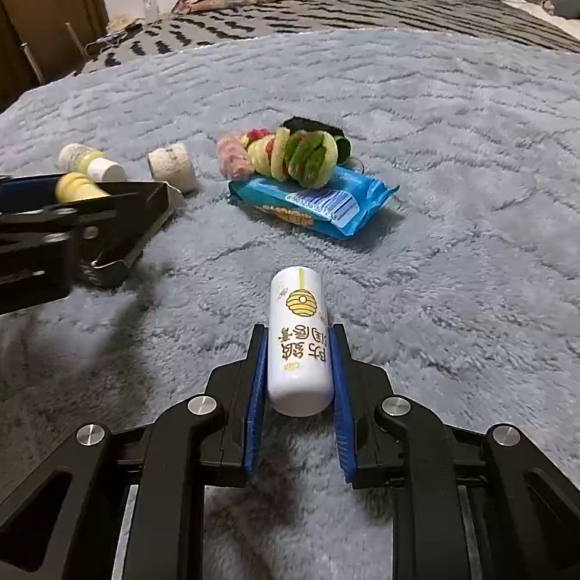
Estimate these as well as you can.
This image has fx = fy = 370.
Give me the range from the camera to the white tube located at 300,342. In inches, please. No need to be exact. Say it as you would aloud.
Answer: four inches
